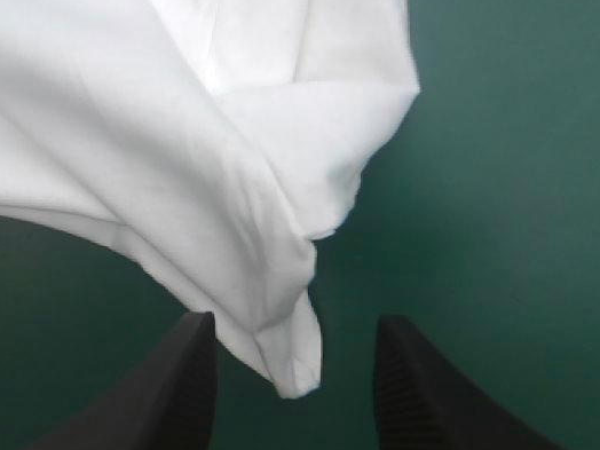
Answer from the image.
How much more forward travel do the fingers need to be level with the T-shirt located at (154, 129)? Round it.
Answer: Roughly 6 cm
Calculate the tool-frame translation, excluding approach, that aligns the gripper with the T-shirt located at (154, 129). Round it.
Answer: Left: 4 cm, then up: 4 cm
